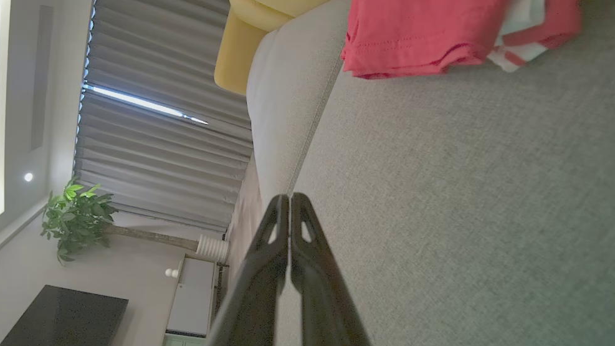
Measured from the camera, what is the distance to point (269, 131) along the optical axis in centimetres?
84.9

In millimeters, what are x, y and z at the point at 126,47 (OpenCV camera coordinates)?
(-1935, -1353, 3163)

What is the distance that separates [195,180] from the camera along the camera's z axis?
3868mm

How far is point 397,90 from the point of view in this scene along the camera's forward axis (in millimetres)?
243

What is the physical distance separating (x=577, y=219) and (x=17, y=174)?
13.702 feet

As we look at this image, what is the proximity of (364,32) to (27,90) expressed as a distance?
378.6 centimetres

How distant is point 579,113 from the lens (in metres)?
0.124

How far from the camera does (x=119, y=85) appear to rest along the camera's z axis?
10.791 ft

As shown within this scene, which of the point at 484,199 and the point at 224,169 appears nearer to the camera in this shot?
the point at 484,199

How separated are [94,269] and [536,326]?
3.636 m

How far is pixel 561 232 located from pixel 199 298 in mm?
2909

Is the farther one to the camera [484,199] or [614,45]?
[484,199]

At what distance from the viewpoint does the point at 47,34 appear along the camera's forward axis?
9.133ft

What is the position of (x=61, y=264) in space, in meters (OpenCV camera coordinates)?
(-2.397, 0.890, 2.780)

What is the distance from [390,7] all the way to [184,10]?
3619 mm

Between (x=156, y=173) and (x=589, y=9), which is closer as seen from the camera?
(x=589, y=9)

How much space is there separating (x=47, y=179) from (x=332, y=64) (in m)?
4.330

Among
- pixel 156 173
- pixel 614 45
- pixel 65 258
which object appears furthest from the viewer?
pixel 156 173

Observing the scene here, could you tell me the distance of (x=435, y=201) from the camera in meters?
0.177

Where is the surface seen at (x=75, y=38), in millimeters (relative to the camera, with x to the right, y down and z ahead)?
(-2410, -1403, 2999)

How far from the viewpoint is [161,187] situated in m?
3.819

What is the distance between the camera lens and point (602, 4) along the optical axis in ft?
0.413

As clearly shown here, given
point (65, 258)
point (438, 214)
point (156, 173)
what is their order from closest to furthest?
point (438, 214), point (65, 258), point (156, 173)
